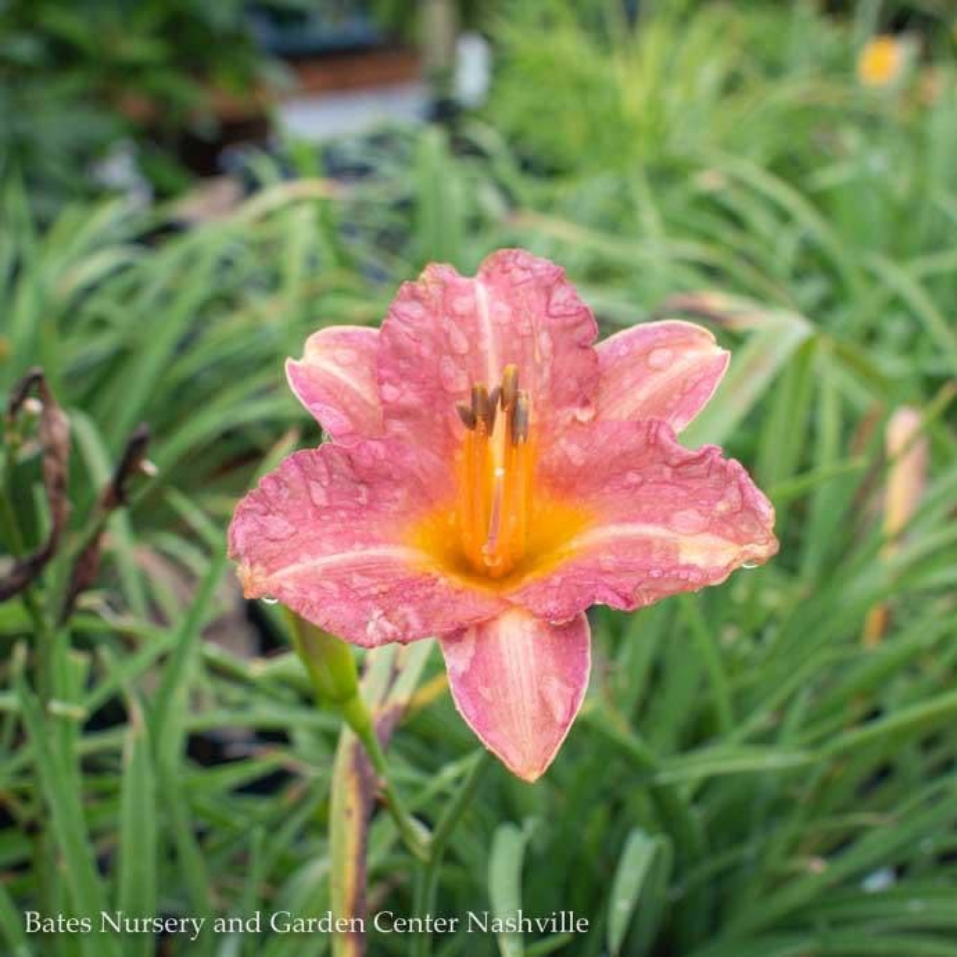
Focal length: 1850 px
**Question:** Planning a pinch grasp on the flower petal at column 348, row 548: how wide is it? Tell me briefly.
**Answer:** I'd put it at 34 millimeters.

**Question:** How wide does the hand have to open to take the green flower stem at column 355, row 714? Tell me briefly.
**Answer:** Around 5 millimeters across.

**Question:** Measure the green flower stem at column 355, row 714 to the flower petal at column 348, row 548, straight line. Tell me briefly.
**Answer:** I'd say 46 millimeters.

